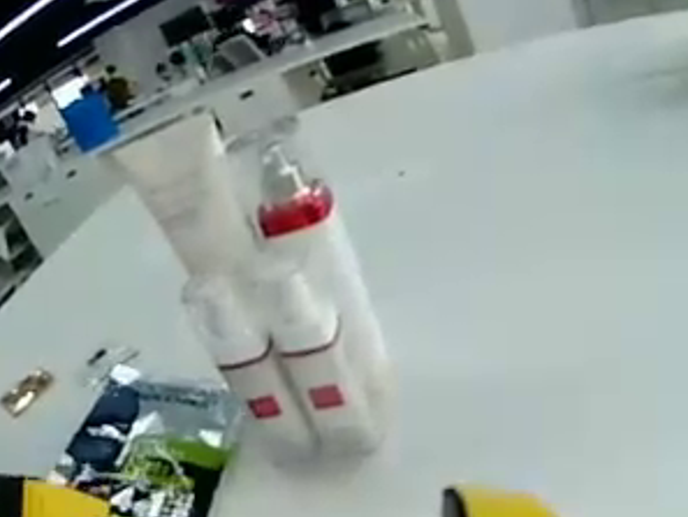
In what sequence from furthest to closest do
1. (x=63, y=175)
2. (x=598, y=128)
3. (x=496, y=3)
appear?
(x=63, y=175), (x=496, y=3), (x=598, y=128)

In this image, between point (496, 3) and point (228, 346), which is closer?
point (228, 346)

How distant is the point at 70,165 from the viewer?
250.5 centimetres

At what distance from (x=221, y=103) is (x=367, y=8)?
1.783 metres

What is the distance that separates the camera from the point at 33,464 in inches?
12.22

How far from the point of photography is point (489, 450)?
22.8cm

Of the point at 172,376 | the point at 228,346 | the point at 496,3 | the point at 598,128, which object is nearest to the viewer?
the point at 228,346

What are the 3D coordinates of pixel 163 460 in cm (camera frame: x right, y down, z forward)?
(-10.3, 12.2, 25.9)

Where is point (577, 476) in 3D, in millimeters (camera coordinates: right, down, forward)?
(119, 97, 196)

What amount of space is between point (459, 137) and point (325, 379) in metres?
0.473

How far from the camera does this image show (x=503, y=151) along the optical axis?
528mm

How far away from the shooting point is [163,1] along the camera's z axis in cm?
483.1

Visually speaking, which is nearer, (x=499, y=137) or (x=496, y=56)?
(x=499, y=137)

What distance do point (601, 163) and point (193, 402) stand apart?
43.0cm

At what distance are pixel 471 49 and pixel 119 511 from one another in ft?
8.905

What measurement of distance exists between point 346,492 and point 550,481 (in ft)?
0.345

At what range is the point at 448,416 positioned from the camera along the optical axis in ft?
0.845

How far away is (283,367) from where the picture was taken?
0.226m

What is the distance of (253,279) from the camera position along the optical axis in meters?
0.210

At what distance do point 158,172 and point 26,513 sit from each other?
0.197 m

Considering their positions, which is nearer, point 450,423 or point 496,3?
point 450,423

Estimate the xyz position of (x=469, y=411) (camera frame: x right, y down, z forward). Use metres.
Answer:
(0.073, 0.082, 0.255)

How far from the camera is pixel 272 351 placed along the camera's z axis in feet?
0.728
